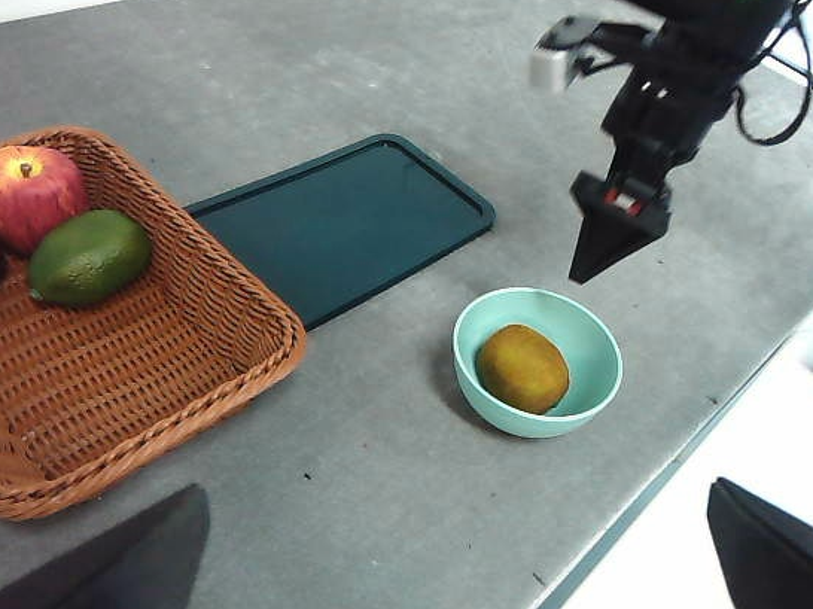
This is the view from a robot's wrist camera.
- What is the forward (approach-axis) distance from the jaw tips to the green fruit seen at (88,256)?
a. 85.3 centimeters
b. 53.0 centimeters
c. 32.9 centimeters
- c
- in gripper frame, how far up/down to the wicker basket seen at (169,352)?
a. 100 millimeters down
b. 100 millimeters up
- a
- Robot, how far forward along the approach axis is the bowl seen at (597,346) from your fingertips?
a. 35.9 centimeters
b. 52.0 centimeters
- a
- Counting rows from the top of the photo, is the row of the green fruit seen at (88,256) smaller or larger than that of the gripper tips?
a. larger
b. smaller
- b
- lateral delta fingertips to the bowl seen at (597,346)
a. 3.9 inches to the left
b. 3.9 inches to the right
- b
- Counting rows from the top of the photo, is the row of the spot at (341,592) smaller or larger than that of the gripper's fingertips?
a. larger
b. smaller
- a
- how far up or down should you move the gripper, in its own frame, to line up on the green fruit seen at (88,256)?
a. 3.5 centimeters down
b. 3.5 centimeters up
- a
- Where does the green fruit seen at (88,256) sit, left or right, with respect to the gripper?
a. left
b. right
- a
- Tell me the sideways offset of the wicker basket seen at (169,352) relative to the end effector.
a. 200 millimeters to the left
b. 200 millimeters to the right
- a
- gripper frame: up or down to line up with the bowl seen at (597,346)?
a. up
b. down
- b
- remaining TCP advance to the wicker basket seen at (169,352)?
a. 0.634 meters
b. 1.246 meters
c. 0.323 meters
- c
